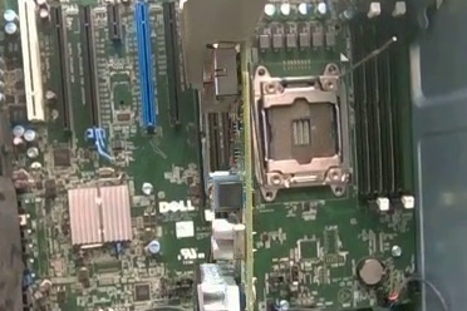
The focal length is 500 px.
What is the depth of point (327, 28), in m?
0.381
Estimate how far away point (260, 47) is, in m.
0.375
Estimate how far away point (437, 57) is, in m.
0.358
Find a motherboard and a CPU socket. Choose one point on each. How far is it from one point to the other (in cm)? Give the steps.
Motherboard: at (119, 162), depth ≈ 37.2 cm
CPU socket: at (301, 124), depth ≈ 38.2 cm
Offset across the image ≈ 14.2 cm
Depth offset = 38.2 - 37.2 = 1.0 cm
Total distance = √(offset across the image² + depth offset²) = √(14.2² + 1.0²) = 14.2 cm
